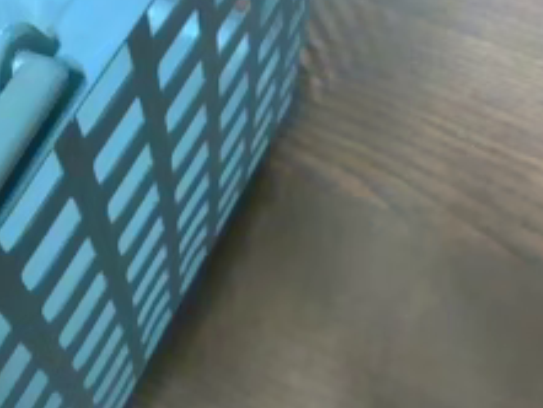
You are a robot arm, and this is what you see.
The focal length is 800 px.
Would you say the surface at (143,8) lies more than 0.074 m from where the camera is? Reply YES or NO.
YES
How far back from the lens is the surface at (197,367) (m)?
The surface at (197,367) sits about 0.41 m away.
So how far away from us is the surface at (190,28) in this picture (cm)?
24 cm, roughly.
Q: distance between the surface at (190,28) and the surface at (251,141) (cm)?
They're about 15 cm apart.
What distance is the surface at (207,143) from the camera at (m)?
0.30 m.
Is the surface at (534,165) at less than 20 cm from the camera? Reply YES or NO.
NO
